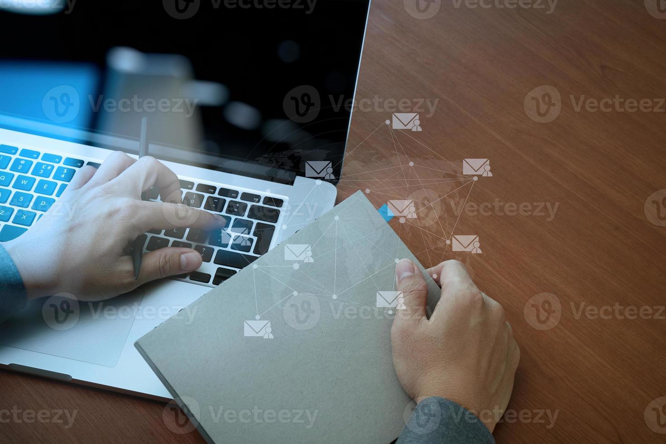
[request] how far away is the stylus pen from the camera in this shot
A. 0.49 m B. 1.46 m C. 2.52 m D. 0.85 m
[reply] A
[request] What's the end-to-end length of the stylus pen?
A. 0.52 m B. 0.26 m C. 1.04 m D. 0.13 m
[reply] D
